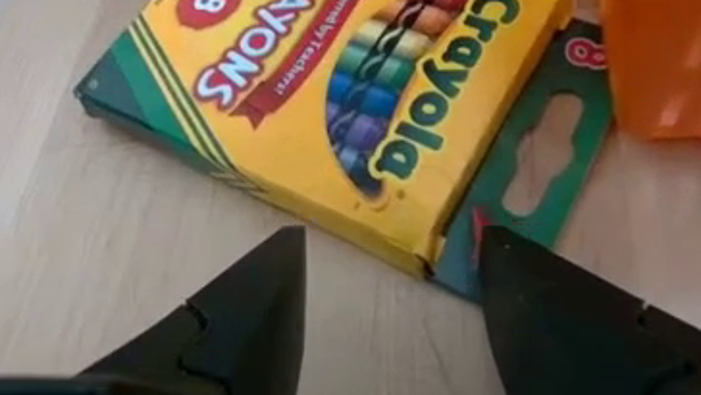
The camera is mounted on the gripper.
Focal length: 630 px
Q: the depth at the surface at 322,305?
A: 0.122 m
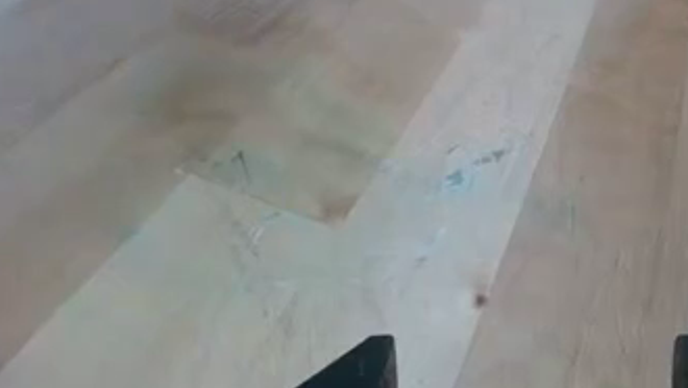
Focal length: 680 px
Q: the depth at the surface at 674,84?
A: 0.274 m
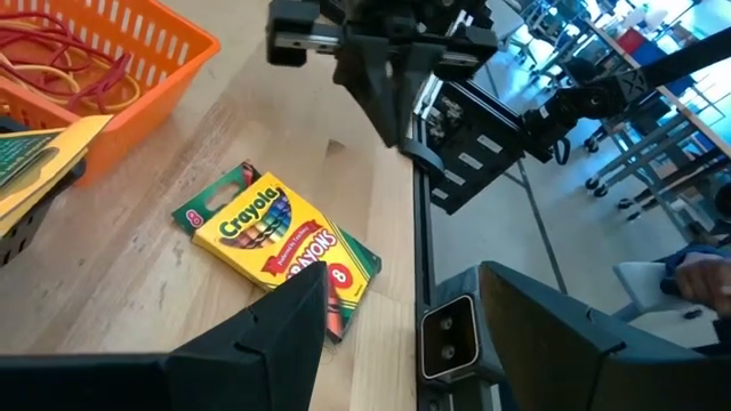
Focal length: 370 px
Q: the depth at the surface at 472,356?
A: 0.198 m
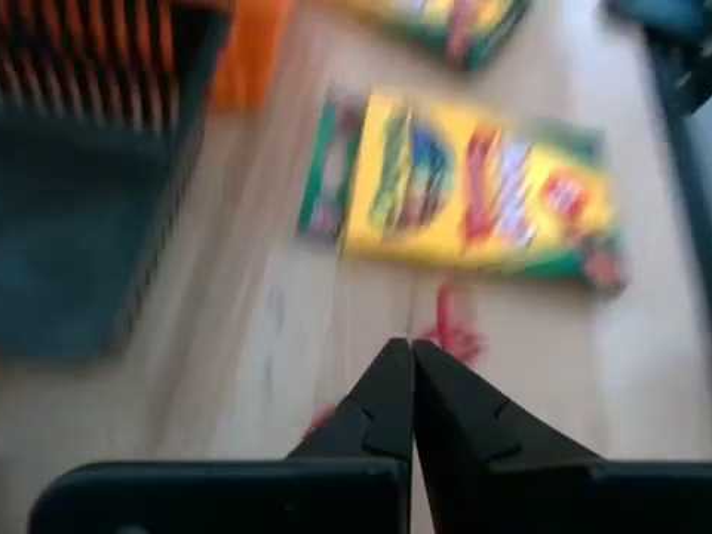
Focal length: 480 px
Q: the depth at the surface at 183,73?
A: 0.158 m
